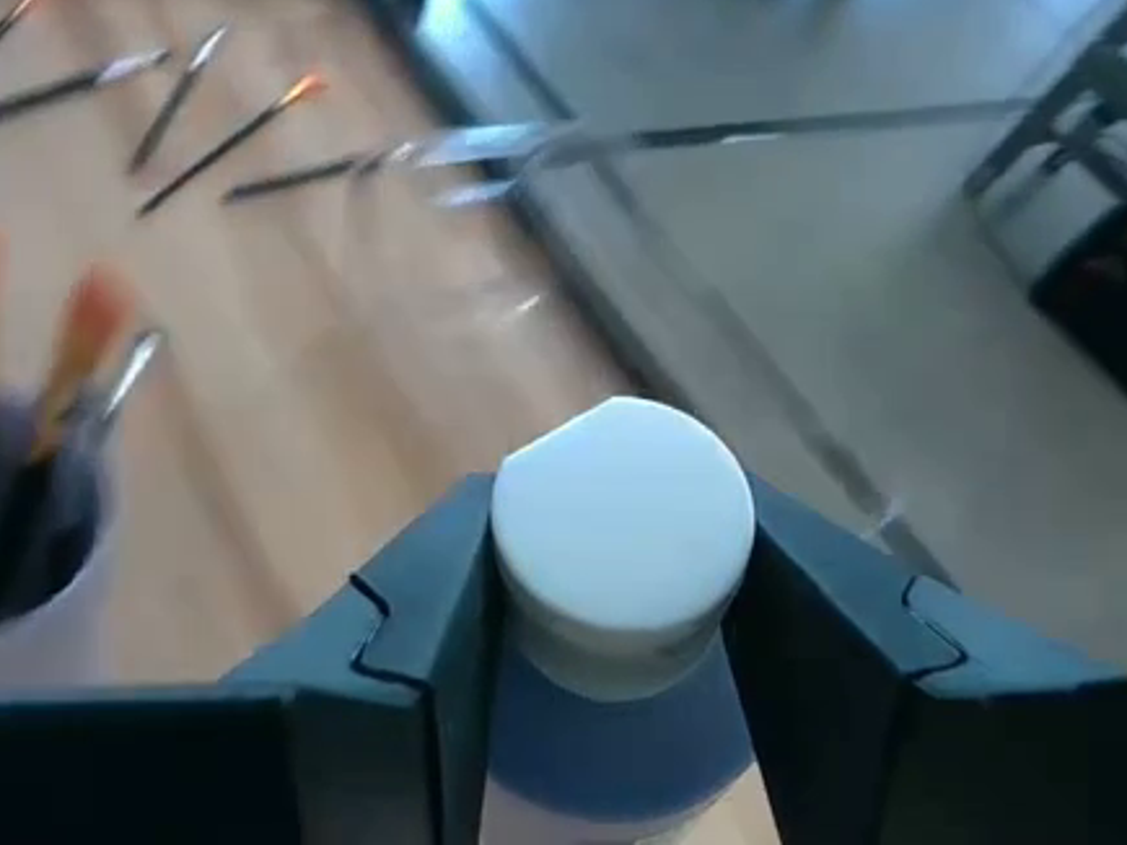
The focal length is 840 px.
Suppose you list the objects from nearest to farthest relative to the camera. Is the white cap located at (620, 496) listed later than the thin paintbrush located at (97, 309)?
Options: yes | no
no
In this photo, which edge of the thin paintbrush faces toward the white cap located at (620, 496): right or left?
Options: right | left
right
Rejecting the object shown lower in the frame, which of the white cap located at (620, 496) or the thin paintbrush would be chosen?
Options: the thin paintbrush | the white cap
the thin paintbrush
In pixel coordinates, is x of the thin paintbrush minus x of the white cap located at (620, 496) positive or negative?
Options: negative | positive
negative
If the white cap located at (620, 496) were picked up and set down right beside the thin paintbrush, would it have moved mostly away from the camera or toward the camera?
Options: away from the camera | toward the camera
away from the camera
Using screen coordinates where y increases downward, is the dy needed to move a cursor from the thin paintbrush to the white cap located at (620, 496) positive or negative?
Options: positive | negative
positive
